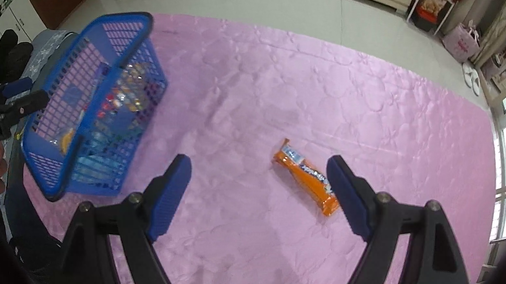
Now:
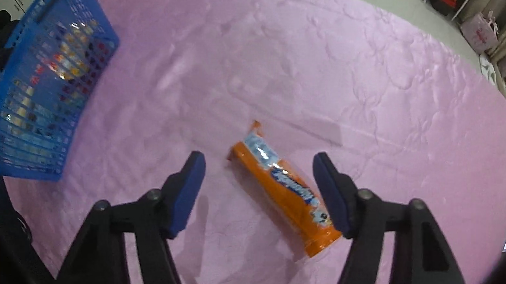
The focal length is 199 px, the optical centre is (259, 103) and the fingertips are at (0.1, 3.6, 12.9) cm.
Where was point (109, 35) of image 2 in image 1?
[162, 77]
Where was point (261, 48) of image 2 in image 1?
[282, 91]
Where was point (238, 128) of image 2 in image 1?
[274, 143]
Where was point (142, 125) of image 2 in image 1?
[204, 146]
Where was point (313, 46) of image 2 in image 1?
[315, 88]
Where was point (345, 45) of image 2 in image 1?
[336, 85]
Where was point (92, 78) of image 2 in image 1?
[150, 111]
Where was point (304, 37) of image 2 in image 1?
[309, 82]
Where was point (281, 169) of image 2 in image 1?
[305, 164]
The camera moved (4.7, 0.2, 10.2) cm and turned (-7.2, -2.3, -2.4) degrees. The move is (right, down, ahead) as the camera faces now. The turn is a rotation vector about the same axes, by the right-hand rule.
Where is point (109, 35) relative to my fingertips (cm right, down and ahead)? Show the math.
Match in image 1: (162, 77)
Lens distortion: too large to triangulate
Depth by eye: about 18.1 cm
Right of the camera: about -18.3 cm
Down from the camera: about -8.3 cm
Offset = (right, down, depth) - fingertips = (-18.3, -8.3, 18.1) - (0.1, 3.6, 12.9) = (-18.4, -11.9, 5.2) cm
Between the fingers? no
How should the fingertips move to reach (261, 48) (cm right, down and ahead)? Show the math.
Match in image 1: (282, 91)
Lens distortion: small
Without the rotation = (282, 91) rotated by (7.2, 2.3, 2.4) degrees = (292, 67)
Shift in x = 292 - 261 = 31 px
Pixels from centre = 292 - 259 = 33 px
Depth = (focal length * move right - pixels from centre * move ahead) / shift = (199 * 4.7 - 33 * 10.2) / 31 = (935.3 - 336.6) / 31 = 598.7 / 31 = 19.3 cm
Right of the camera: about 0.2 cm
Down from the camera: about -5.5 cm
Offset = (right, down, depth) - fingertips = (0.2, -5.5, 19.3) - (0.1, 3.6, 12.9) = (0.1, -9.1, 6.4) cm
Between the fingers? no
